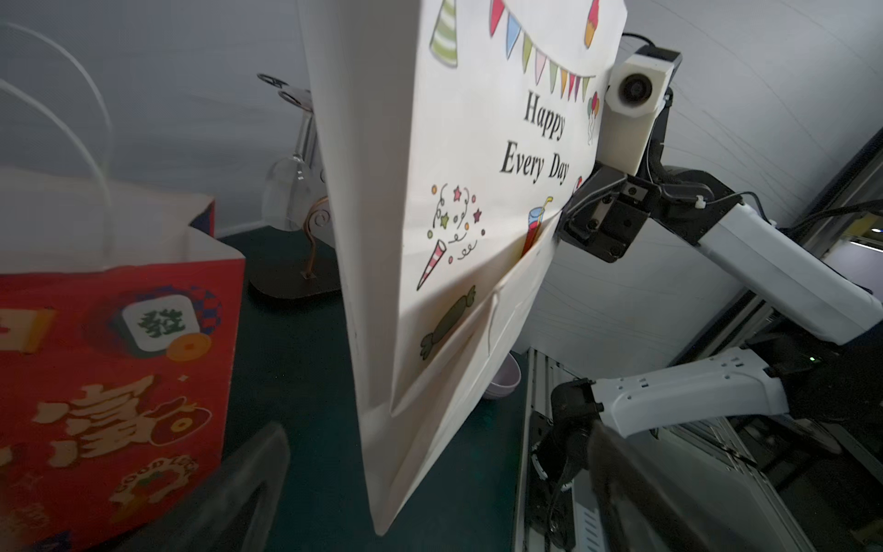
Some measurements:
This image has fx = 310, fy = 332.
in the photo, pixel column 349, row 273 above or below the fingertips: Above.
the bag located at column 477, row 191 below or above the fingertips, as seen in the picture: Above.
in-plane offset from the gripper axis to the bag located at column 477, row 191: Right by 17 mm / up by 56 mm.
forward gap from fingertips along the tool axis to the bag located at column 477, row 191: 67 mm.
